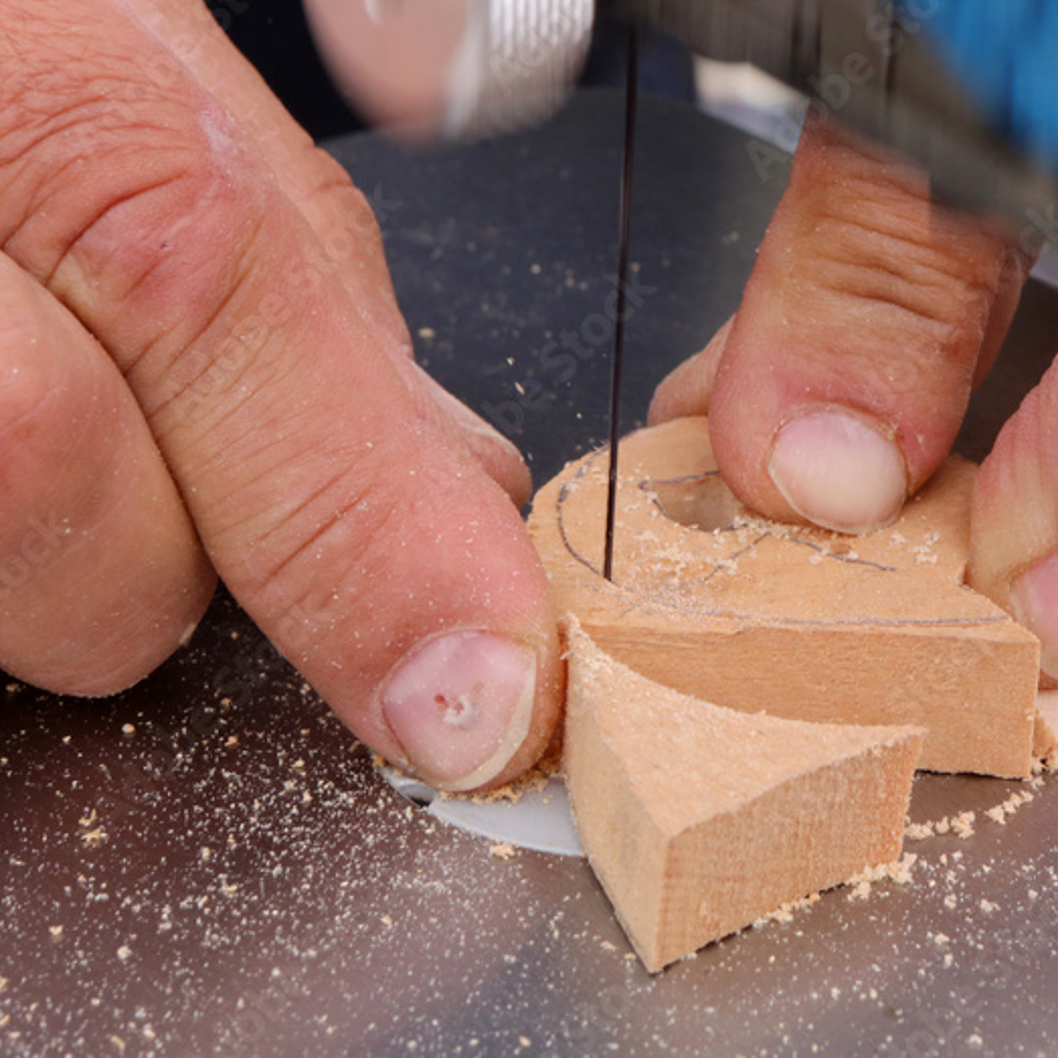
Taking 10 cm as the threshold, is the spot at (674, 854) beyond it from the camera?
Yes
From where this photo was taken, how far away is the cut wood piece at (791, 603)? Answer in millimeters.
212 mm
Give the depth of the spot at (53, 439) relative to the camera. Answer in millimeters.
188 mm
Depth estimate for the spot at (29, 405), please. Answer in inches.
7.3 in
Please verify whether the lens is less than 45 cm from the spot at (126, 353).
Yes
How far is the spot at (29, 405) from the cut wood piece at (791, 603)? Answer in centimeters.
6.9 cm
